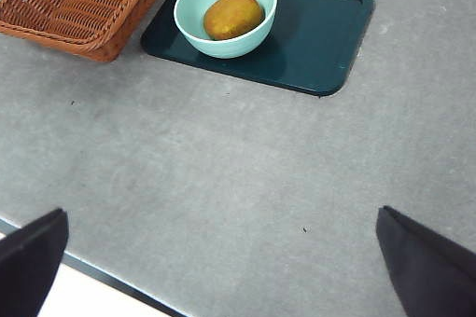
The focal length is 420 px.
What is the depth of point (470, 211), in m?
0.37
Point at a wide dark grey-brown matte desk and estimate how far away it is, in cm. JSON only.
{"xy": [224, 169], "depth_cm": 43.6}
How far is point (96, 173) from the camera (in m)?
0.46
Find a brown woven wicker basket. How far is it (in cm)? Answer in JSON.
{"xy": [70, 0], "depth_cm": 62.1}
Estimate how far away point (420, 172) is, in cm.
39.5
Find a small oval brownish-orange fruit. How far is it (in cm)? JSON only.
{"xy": [233, 15], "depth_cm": 48.7}
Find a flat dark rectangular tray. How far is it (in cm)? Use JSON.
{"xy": [318, 38], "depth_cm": 50.0}
